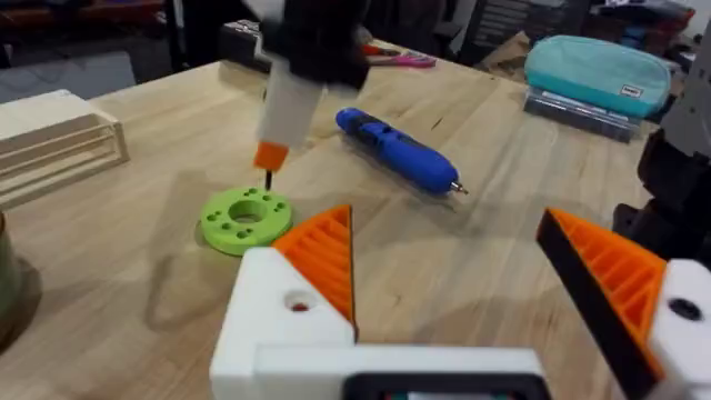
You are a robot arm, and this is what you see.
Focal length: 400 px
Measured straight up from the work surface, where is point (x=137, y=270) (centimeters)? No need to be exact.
0 cm
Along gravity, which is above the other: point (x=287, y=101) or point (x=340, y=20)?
point (x=340, y=20)
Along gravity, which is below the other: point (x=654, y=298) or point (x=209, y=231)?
point (x=209, y=231)
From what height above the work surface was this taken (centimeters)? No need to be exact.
28 cm
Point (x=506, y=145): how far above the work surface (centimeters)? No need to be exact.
0 cm
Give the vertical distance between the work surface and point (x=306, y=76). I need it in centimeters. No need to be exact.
19 cm
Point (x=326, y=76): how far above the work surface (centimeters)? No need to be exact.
19 cm
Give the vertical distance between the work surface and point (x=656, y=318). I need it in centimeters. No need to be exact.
22 cm
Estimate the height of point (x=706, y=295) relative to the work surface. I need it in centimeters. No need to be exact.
22 cm
